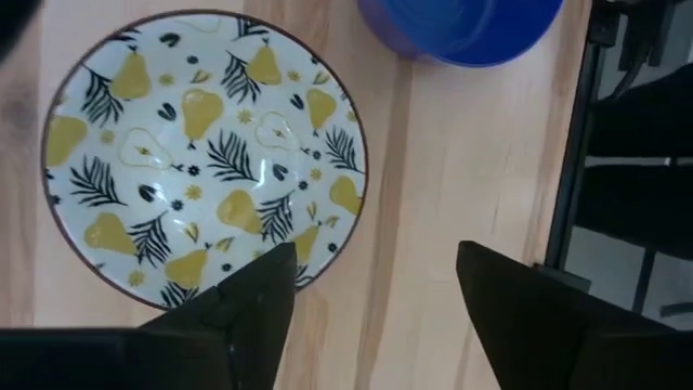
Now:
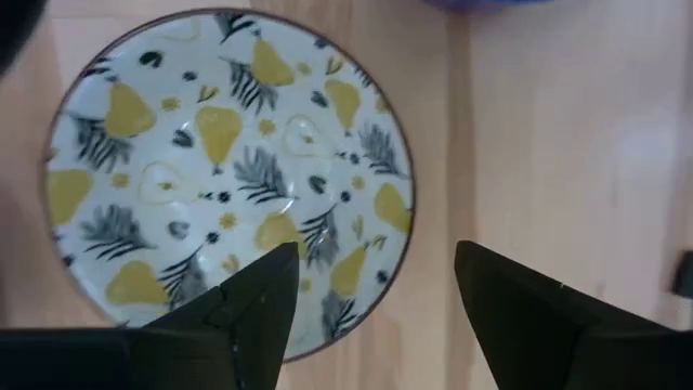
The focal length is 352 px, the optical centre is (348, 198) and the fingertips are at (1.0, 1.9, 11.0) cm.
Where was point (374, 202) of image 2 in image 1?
[331, 190]
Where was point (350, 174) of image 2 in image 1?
[310, 167]
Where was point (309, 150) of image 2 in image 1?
[277, 142]
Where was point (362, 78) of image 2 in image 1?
[341, 92]
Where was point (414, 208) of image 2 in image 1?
[364, 197]
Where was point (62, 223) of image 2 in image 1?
[54, 165]
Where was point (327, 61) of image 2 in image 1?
[316, 74]
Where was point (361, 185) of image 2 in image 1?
[318, 177]
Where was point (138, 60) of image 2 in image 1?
[159, 37]
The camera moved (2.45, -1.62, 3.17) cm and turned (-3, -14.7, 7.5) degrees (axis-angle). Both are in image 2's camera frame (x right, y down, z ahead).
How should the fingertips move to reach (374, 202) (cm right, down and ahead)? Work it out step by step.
Same point in image 1: (331, 190)
Lens distortion: small
With the camera's turn undone = (331, 190) rotated by (3, 14.7, -7.5) degrees = (420, 167)
Shift in x = 420 - 374 = 46 px
Pixels from centre = 420 - 348 = 72 px
Depth = (focal length * move right - pixels from centre * move ahead) / shift = (352 * 2.45 - 72 * 3.17) / 46 = (862.4 - 228.24) / 46 = 634.16 / 46 = 13.8 cm
Right of the camera = (x - centre x) * depth / focal length = (374 - 348) * 13.8 / 352 = 1.0 cm
Down from the camera = (y - centre y) * depth / focal length = (202 - 198) * 13.8 / 352 = 0.2 cm
Offset = (right, down, depth) - fingertips = (1.0, 0.2, 13.8) - (1.0, 1.9, 11.0) = (0.0, -1.7, 2.8) cm
If I closed now, would that point be between the fingertips? no
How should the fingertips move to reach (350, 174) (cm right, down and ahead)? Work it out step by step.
Same point in image 1: (310, 167)
Lens distortion: small
With the camera's turn undone = (310, 167) rotated by (3, 14.7, -7.5) degrees = (396, 147)
Shift in x = 396 - 350 = 46 px
Pixels from centre = 396 - 348 = 48 px
Depth = (focal length * move right - pixels from centre * move ahead) / shift = (352 * 2.45 - 48 * 3.17) / 46 = (862.4 - 152.16) / 46 = 710.24 / 46 = 15.4 cm
Right of the camera = (x - centre x) * depth / focal length = (350 - 348) * 15.4 / 352 = 0.1 cm
Down from the camera = (y - centre y) * depth / focal length = (174 - 198) * 15.4 / 352 = -1.1 cm
Offset = (right, down, depth) - fingertips = (0.1, -1.1, 15.4) - (1.0, 1.9, 11.0) = (-0.9, -3.0, 4.4) cm
If I closed now, would that point be between the fingertips? no
